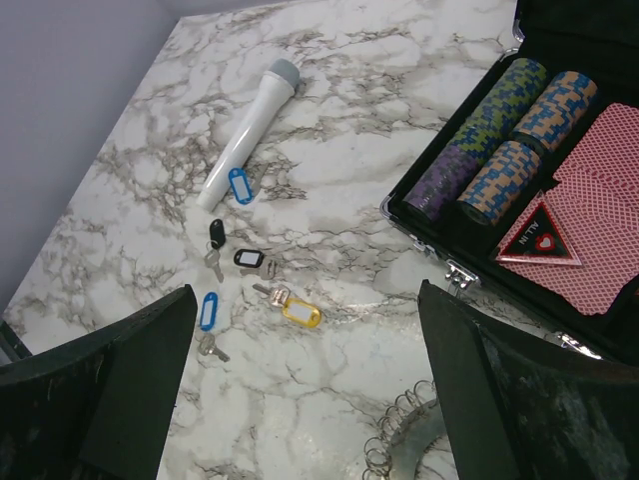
- What is the remaining forward travel for the fingers to reach the blue tag at (210, 307)?
- 17 cm ahead.
- Let me know the depth of the yellow-tagged key.
- Close to 41 cm.
- distance left right from fingers to the yellow-tagged key?
- It's 1 cm to the left.
